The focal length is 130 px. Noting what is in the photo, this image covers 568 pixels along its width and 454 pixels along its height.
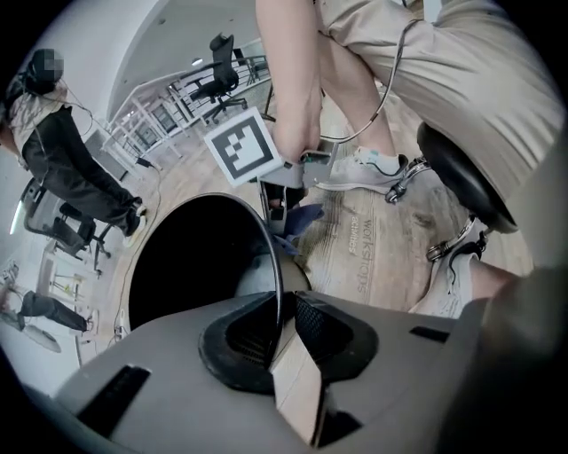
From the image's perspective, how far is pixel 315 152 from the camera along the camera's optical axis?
17.4 cm

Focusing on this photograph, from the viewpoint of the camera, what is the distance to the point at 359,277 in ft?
0.90

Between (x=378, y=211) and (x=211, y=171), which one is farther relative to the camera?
(x=211, y=171)

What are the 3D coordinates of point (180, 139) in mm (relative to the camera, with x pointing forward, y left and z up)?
(1452, 1522, 1255)

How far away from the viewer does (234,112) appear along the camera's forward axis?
1.25 m

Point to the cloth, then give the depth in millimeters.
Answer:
(297, 220), 252 millimeters

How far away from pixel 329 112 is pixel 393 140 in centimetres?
48.9

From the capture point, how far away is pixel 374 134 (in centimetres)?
25.2

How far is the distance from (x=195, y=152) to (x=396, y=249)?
1406mm

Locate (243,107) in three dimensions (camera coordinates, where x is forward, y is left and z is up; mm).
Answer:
(1250, 497, 1407)

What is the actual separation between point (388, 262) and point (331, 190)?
0.27 m

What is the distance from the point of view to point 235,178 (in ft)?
0.47

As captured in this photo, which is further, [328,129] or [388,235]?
[328,129]

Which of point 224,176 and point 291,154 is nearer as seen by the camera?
point 291,154

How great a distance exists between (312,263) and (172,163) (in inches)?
60.04

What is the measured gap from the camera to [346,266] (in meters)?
0.30

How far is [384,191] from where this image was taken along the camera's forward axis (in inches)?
13.50

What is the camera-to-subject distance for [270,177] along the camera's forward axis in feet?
0.50
